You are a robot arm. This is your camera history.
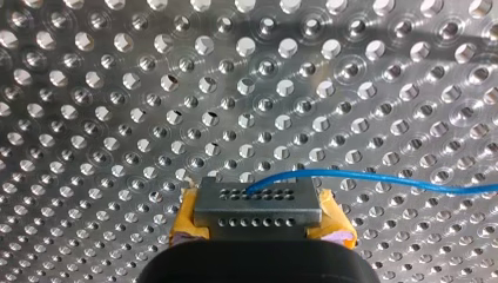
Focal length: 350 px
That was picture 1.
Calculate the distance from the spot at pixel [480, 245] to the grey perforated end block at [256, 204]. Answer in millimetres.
188 mm
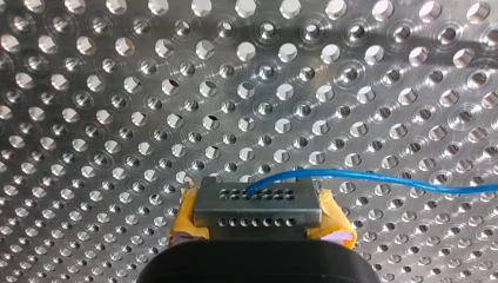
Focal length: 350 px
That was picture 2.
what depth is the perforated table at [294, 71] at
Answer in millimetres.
173 mm
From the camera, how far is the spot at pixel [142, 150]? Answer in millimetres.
210 mm
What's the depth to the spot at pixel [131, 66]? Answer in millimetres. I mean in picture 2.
180 mm
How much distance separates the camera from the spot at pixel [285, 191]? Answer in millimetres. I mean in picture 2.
122 mm
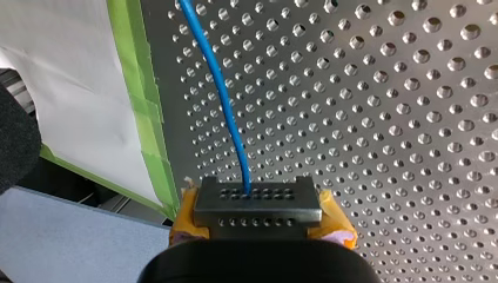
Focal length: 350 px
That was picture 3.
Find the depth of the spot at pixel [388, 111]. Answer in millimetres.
253 mm
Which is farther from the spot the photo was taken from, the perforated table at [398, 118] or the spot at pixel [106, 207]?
the spot at pixel [106, 207]
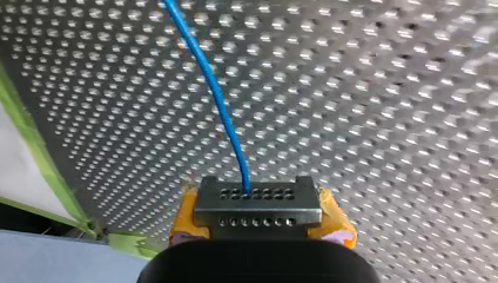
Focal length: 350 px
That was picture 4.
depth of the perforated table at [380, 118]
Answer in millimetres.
256 mm
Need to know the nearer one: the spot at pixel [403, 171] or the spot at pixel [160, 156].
the spot at pixel [403, 171]
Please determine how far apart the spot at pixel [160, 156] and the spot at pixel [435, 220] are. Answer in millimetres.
275 mm
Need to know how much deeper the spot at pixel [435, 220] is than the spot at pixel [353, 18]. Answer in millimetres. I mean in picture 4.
83 mm
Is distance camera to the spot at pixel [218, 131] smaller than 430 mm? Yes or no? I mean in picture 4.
yes
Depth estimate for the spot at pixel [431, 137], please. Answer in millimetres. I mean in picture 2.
187 mm
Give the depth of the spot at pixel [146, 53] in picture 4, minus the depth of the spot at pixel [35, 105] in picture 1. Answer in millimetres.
99 mm
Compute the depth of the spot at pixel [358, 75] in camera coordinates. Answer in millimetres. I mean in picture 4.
241 mm
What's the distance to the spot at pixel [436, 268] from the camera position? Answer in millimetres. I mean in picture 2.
242 mm
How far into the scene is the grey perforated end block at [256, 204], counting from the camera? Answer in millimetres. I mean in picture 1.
116 mm
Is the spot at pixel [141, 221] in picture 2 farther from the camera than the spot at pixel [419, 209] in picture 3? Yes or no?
no
